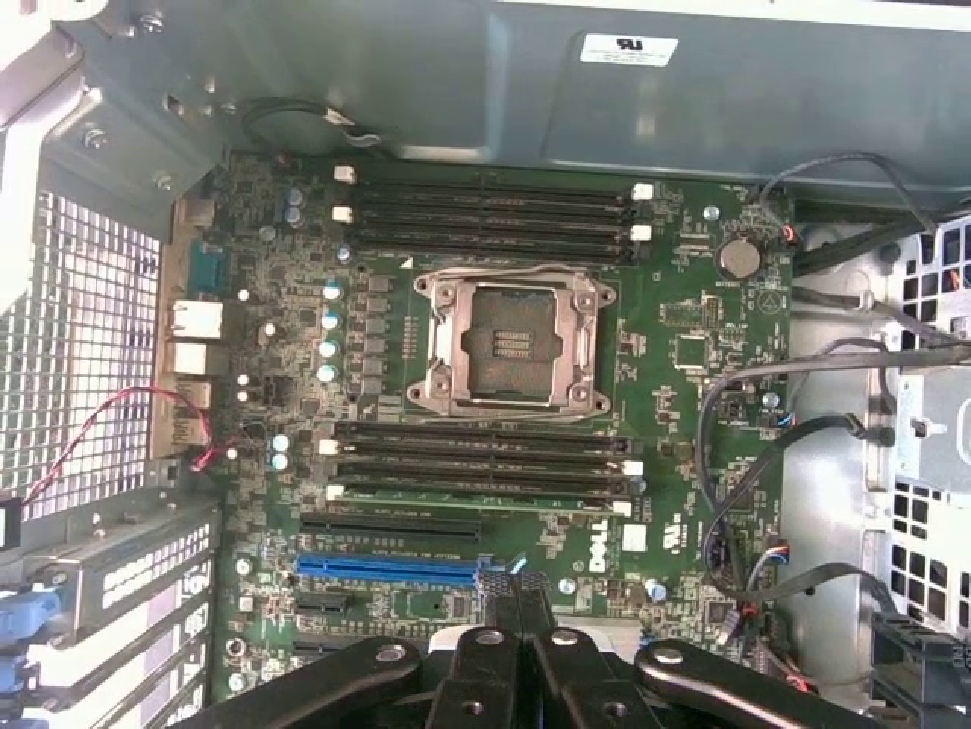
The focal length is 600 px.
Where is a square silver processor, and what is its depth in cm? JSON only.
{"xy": [513, 330], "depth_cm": 30.7}
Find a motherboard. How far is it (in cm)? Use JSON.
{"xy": [457, 363], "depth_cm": 30.1}
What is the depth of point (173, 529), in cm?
25.9
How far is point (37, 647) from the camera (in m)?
0.20
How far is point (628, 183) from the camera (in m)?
0.31
